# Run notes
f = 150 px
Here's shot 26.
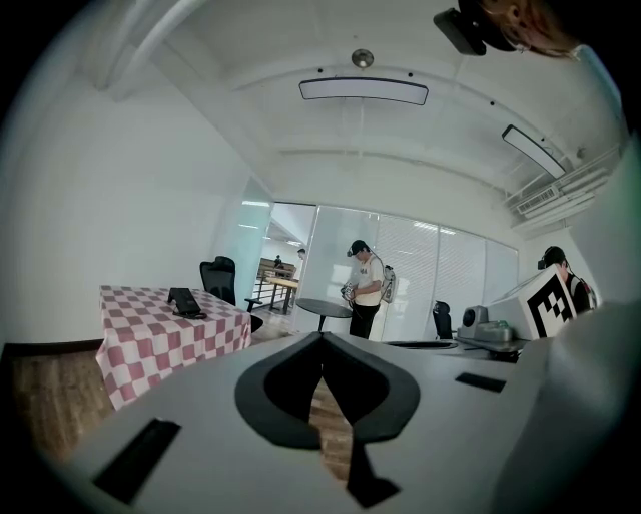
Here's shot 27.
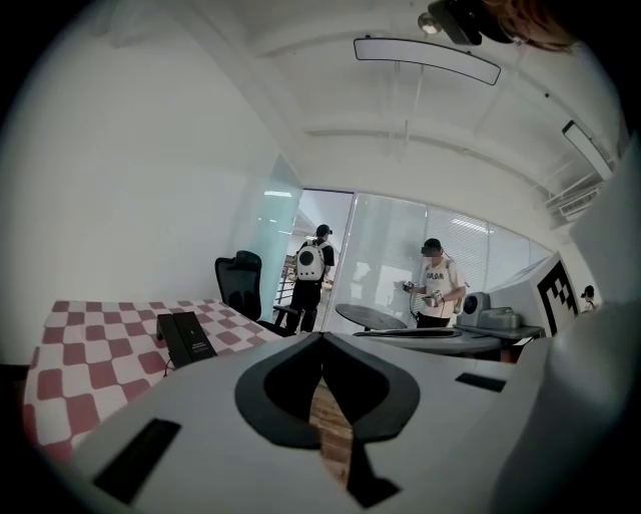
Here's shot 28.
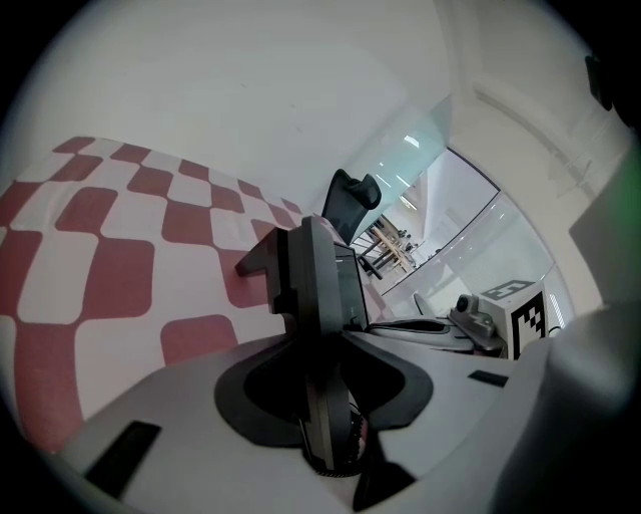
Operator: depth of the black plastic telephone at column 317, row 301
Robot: 0.09 m.
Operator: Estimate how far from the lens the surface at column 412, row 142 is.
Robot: 1.16 m.
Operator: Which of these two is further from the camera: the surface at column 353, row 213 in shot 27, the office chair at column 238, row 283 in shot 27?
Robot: The surface at column 353, row 213 in shot 27.
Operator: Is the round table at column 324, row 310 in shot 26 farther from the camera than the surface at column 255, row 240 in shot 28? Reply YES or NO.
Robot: YES.
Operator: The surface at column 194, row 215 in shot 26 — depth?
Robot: 1.41 m.
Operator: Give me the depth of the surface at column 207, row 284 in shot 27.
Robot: 1.26 m.
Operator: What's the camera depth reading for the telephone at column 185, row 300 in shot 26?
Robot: 0.64 m.
